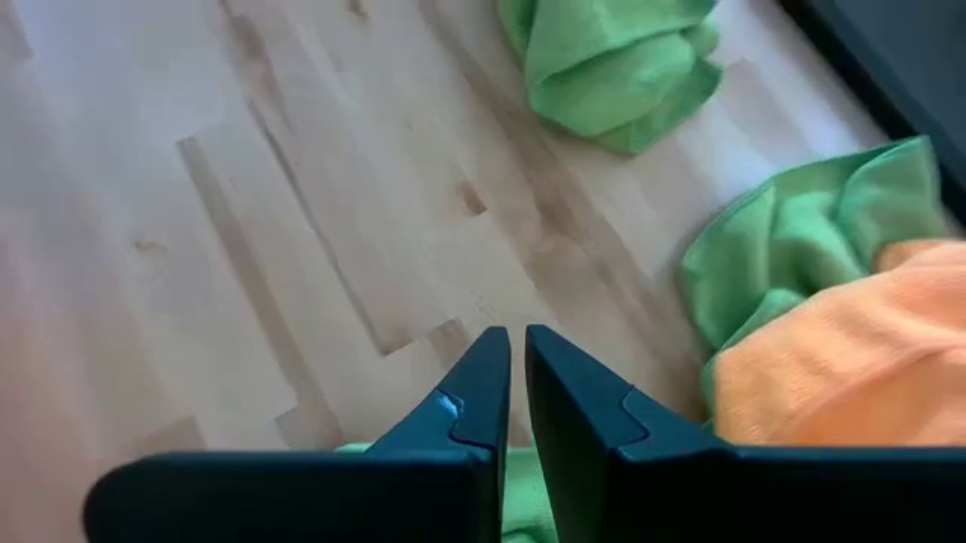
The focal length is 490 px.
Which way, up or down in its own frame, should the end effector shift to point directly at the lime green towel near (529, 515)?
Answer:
The gripper should go down.
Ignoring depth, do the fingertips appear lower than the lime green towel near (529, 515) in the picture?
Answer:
No.
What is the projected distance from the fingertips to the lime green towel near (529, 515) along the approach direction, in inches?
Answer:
2.2 in forward.
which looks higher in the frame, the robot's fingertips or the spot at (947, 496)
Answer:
In the frame, the robot's fingertips appear higher than the spot at (947, 496).
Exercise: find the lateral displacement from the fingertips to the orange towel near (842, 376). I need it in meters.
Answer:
Close to 0.141 m right.
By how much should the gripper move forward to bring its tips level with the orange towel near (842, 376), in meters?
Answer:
Estimated 0.078 m.
